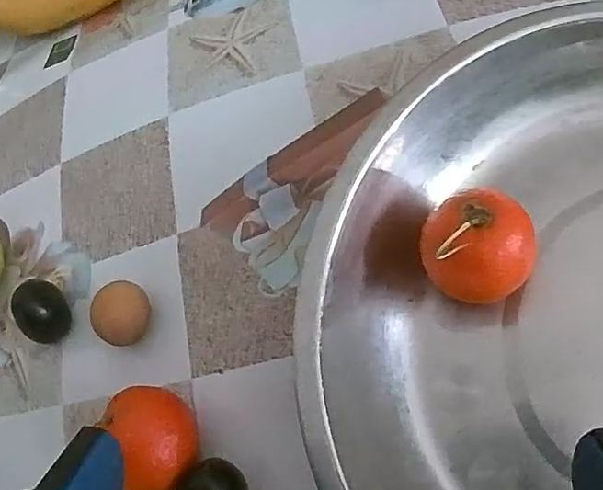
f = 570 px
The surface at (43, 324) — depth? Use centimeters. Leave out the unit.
22.4
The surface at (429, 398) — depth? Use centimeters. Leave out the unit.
17.7
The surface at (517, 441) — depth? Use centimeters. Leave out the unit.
16.3
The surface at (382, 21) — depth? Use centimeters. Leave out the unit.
24.3
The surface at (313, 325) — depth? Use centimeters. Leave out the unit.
16.6
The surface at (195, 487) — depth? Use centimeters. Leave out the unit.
16.8
